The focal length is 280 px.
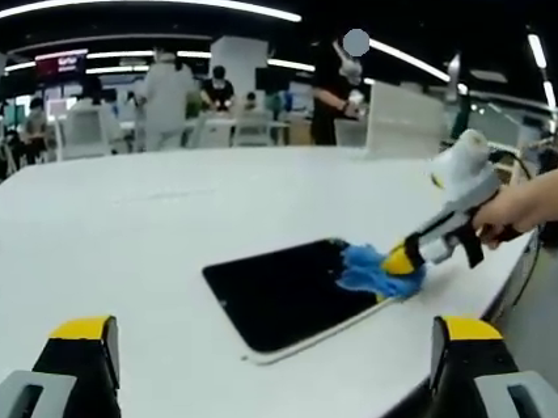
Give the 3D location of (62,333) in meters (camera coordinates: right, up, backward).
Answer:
(-0.084, -0.051, -0.077)

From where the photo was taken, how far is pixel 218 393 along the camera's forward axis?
17.7 cm

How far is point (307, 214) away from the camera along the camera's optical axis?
1.808ft

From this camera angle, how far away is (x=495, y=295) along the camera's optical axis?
0.29 m

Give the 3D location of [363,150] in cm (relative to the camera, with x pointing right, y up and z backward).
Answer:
(49.6, 34.0, -155.4)

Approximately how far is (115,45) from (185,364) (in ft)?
19.25

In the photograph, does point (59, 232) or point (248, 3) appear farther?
point (248, 3)

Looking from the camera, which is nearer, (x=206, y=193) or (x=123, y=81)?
(x=206, y=193)

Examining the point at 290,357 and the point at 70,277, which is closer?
the point at 290,357

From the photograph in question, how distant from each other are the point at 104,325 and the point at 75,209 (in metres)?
0.53

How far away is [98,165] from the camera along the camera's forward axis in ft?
2.78

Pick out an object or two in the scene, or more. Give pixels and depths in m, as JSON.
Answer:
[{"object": "desk", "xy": [96, 229], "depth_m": 0.403}]

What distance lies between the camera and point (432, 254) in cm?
27.5

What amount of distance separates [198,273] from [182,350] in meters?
0.13

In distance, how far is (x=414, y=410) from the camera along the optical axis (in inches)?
6.24

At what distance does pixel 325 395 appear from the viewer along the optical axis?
182 mm

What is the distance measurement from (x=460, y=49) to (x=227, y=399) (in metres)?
5.35

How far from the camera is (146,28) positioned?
392.9 centimetres
